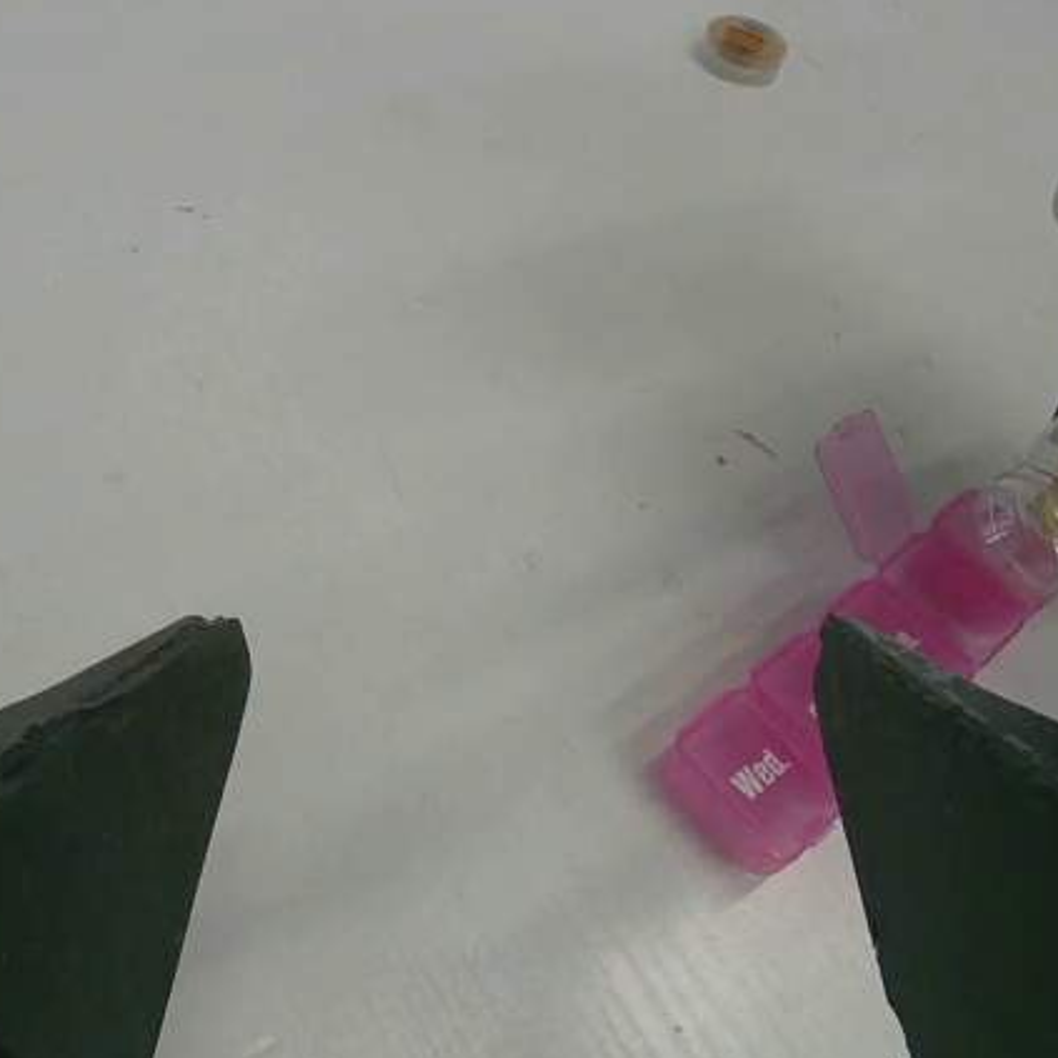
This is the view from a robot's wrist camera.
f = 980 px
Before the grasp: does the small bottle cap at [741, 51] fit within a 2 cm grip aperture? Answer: No
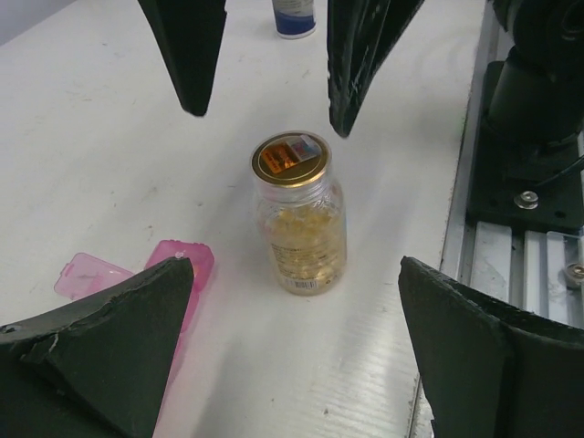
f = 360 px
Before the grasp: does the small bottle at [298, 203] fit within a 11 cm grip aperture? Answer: Yes
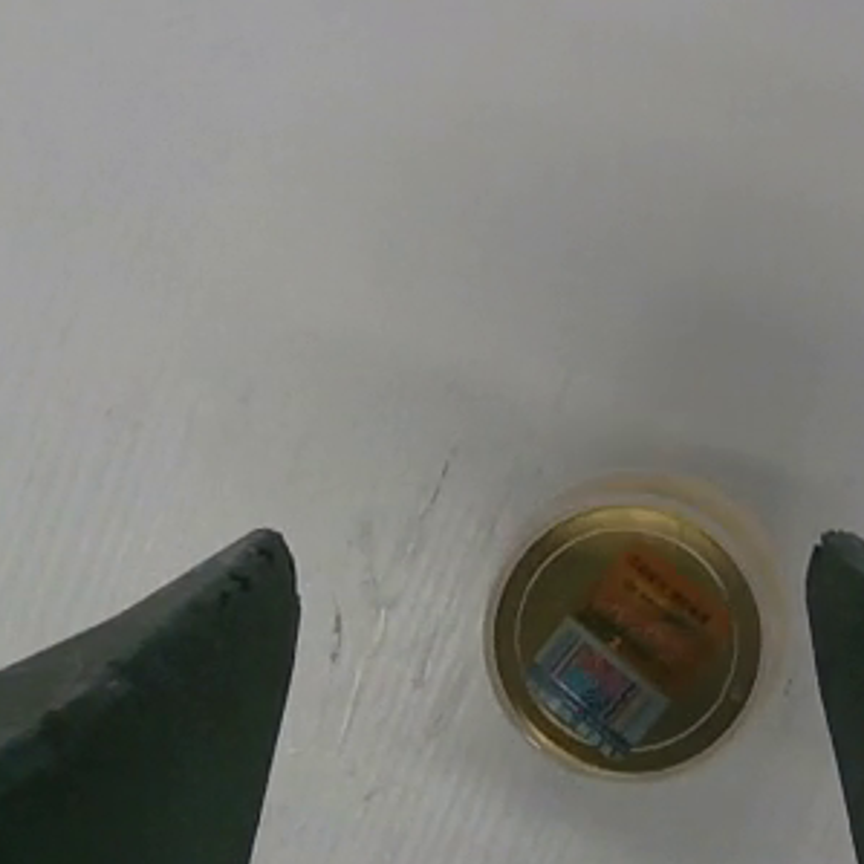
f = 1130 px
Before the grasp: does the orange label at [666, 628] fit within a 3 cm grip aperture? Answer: Yes
